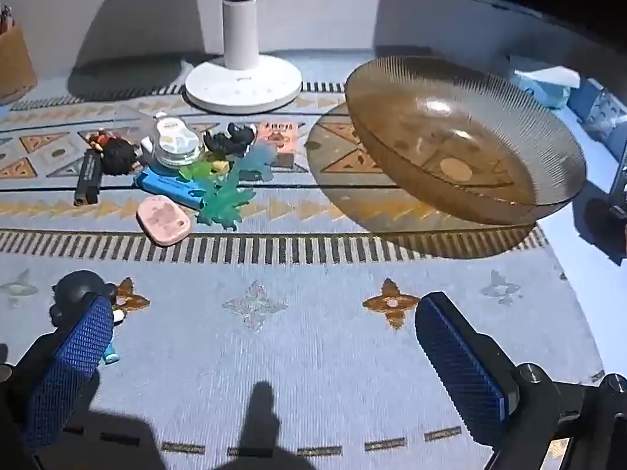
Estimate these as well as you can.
Between the pen holder and the pink eraser, the one that comes first in depth is the pink eraser.
The real-world width of the pink eraser is close to 3.6 cm.
The distance between the lens and the white desk lamp is 46.0 cm.
